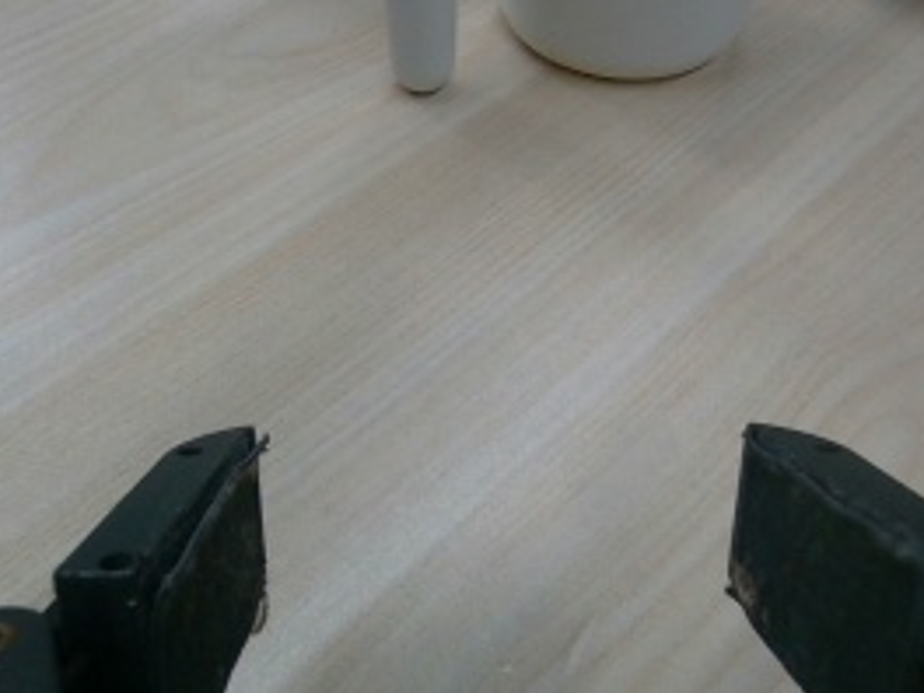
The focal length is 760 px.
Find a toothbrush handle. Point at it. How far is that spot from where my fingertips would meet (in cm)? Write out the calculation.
Where the fingertips would meet: at (510, 463), depth ≈ 11.2 cm
Toothbrush handle: at (421, 43), depth ≈ 19.0 cm
Forward = object depth - fingertip depth = 19.0 - 11.2 = 7.8 cm
Right of the fingertips ≈ -1.5 cm
Down from the fingertips ≈ -10.1 cm
Distance = √(forward² + right² + down²) = √(7.8² + (-1.5)² + (-10.1)²) = 12.8 cm
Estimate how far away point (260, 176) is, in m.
0.19
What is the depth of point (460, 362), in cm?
16.0
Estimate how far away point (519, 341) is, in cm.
16.3
